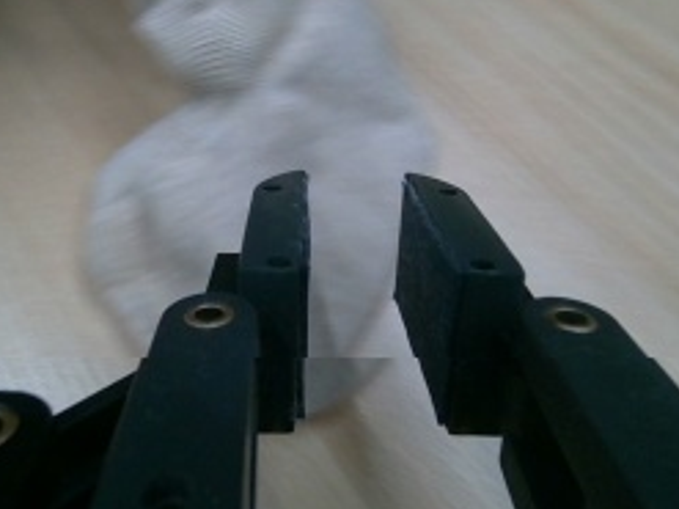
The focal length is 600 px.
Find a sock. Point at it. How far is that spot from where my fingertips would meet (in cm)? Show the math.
Where the fingertips would meet: at (351, 238), depth ≈ 11.2 cm
Sock: at (273, 108), depth ≈ 15.9 cm
Forward = object depth - fingertip depth = 15.9 - 11.2 = 4.7 cm
Right of the fingertips ≈ -1.7 cm
Down from the fingertips ≈ -3.2 cm
Distance = √(forward² + right² + down²) = √(4.7² + (-1.7)² + (-3.2)²) = 5.9 cm
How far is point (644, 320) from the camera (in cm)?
14.1
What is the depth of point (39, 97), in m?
0.179
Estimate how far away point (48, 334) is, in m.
0.137
